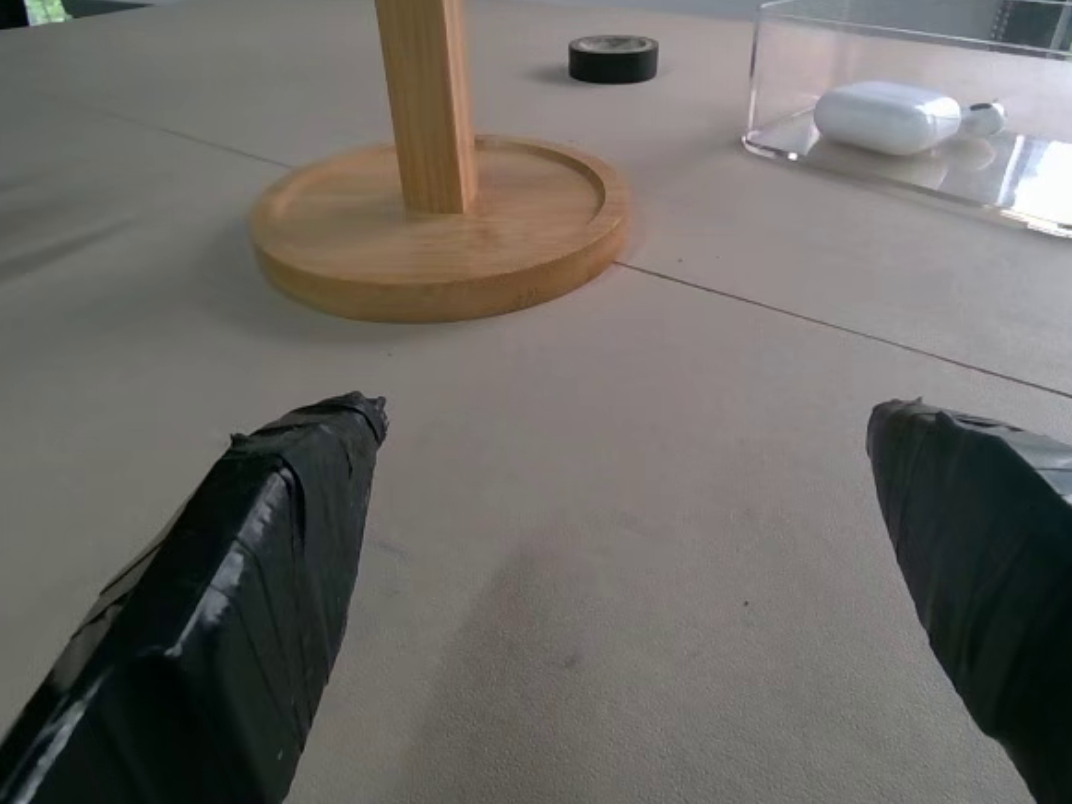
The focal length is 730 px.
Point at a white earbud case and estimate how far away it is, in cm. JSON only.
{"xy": [886, 113], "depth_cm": 31.2}
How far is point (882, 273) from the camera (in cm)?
22.9
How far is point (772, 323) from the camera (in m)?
0.205
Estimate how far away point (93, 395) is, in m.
0.182
